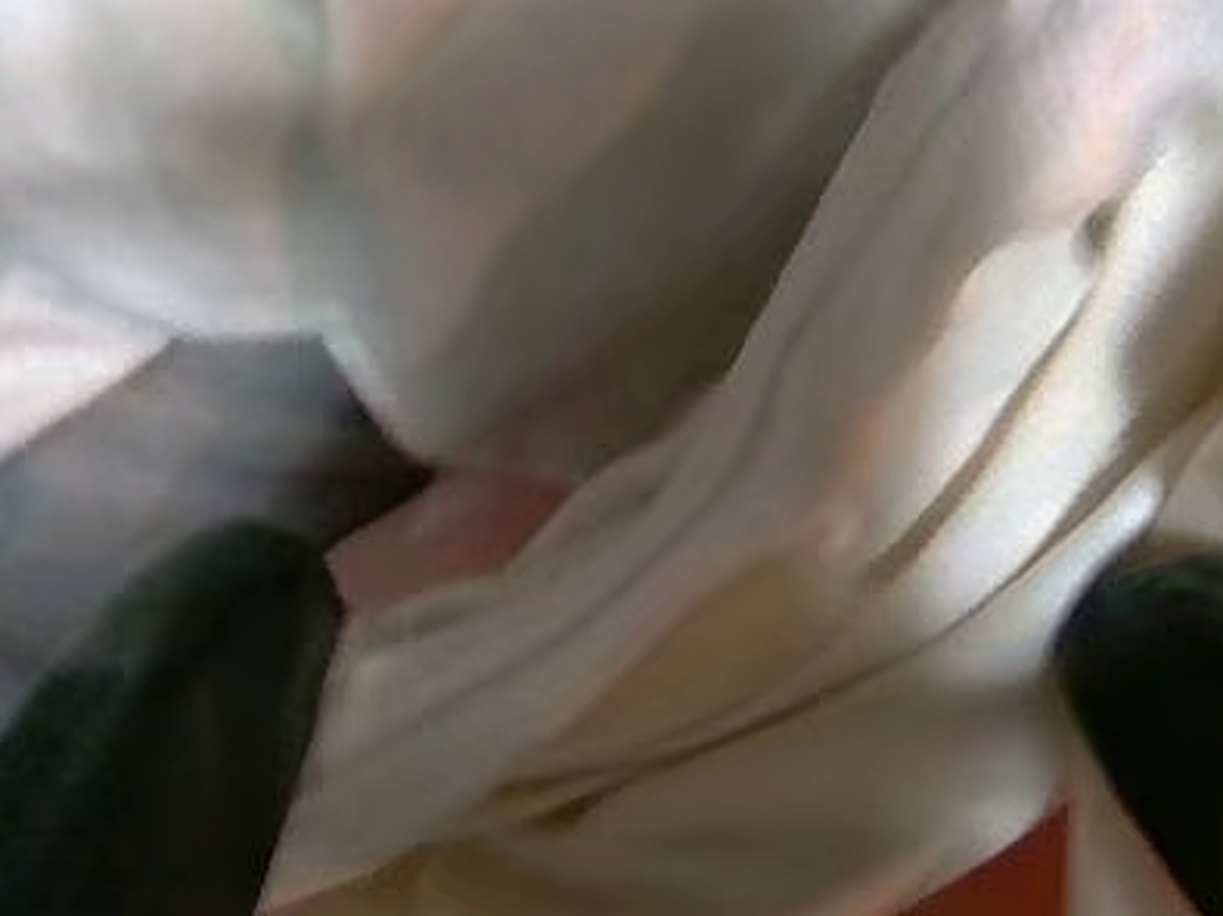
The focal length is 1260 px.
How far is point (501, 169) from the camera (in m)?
0.143
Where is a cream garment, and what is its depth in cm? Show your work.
Position in the image: (597, 799)
Opposite edges: (592, 484), (1005, 847)
Apparent size = √((1005 − 592)² + (847 − 484)²) = 550 px
Real size ≈ 4.6 cm
Depth = focal length × real size ÷ apparent size = 1260 × 4.6 ÷ 550 = 10.5 cm
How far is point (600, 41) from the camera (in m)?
0.133
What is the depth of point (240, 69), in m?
0.141
